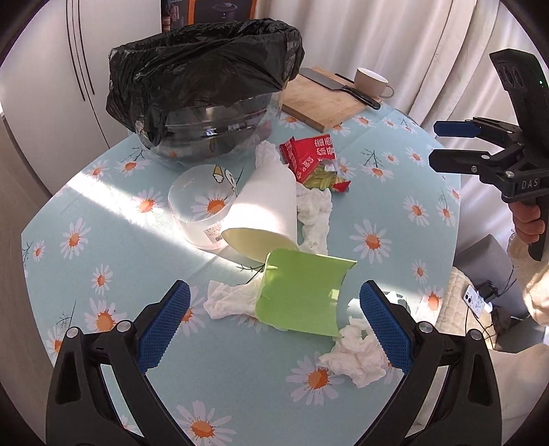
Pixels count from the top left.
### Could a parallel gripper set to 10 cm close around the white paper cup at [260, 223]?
Yes

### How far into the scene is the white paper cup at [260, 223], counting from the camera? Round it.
Estimated at 17 cm.

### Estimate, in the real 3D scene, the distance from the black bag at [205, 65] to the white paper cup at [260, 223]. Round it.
I'd say 15 cm.

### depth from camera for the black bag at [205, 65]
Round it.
About 14 cm from the camera.

